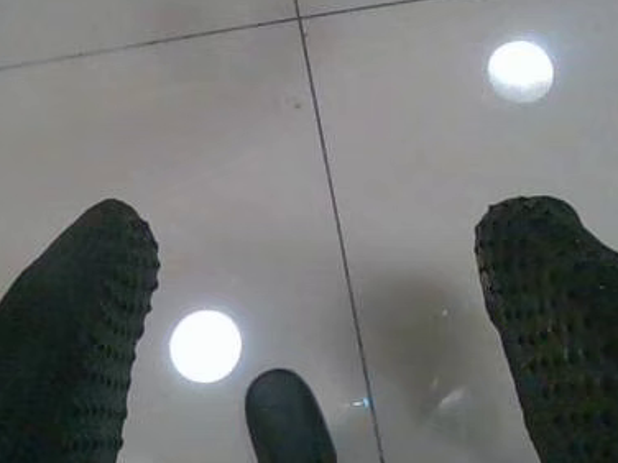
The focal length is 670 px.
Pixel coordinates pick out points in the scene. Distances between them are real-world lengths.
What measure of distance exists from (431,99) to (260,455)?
0.386 metres

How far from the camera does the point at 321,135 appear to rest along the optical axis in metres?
0.668

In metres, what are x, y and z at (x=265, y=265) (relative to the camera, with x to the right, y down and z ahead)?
(-0.045, 0.033, 0.661)

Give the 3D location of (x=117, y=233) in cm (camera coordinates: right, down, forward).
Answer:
(-2.6, 0.0, 8.9)

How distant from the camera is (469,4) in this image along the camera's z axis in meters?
0.694

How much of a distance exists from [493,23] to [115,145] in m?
0.412

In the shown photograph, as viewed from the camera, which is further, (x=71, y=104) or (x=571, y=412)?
(x=71, y=104)

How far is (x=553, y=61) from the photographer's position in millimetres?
691

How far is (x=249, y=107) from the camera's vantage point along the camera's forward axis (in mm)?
670

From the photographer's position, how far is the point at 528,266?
8.8 cm

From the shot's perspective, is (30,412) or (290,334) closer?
(30,412)

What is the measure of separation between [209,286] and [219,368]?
0.261 ft

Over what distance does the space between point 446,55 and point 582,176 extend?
184 mm

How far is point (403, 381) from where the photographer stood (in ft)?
2.132

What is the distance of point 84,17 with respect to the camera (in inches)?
26.27

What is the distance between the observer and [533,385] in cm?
8.9

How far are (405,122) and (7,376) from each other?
631 millimetres

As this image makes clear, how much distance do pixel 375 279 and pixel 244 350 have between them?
0.146 m

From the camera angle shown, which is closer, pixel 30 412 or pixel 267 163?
pixel 30 412

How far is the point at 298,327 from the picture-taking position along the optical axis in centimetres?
65.4

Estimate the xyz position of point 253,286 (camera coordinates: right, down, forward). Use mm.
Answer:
(-56, 54, 657)
